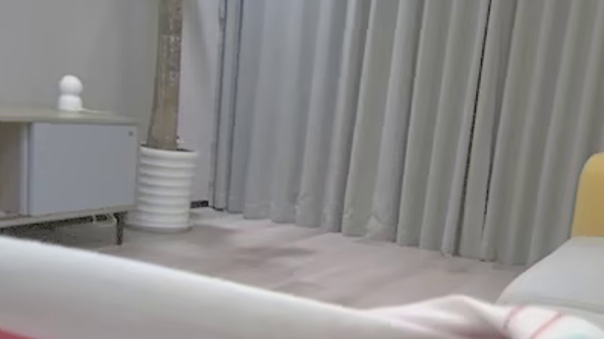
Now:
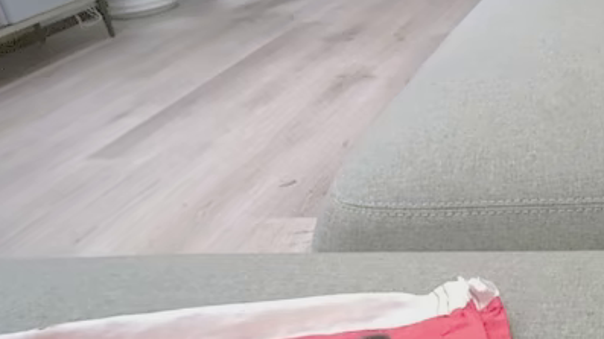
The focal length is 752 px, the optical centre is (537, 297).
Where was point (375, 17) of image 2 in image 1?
[365, 293]
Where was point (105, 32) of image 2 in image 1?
[114, 238]
